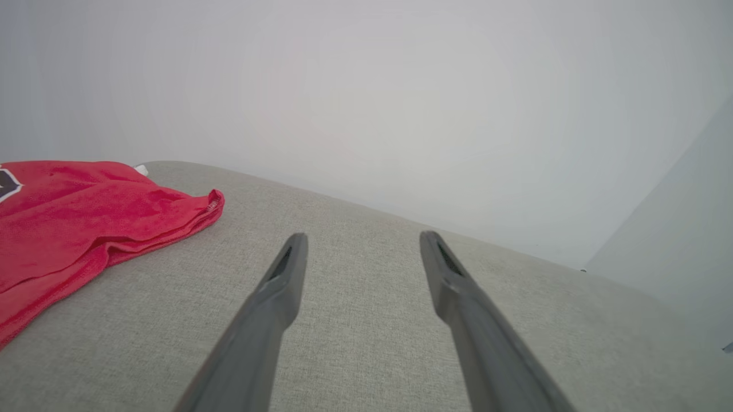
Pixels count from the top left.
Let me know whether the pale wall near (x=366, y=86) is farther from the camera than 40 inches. no
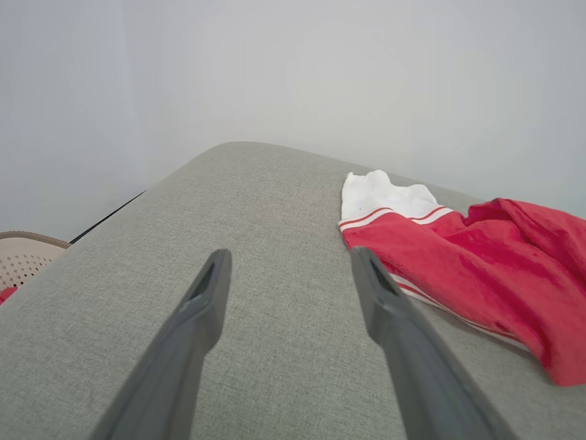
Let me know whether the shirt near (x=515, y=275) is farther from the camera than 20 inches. no
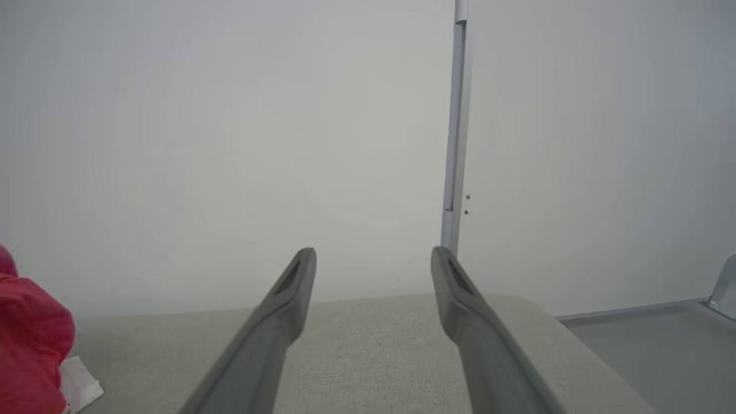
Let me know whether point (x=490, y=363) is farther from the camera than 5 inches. no
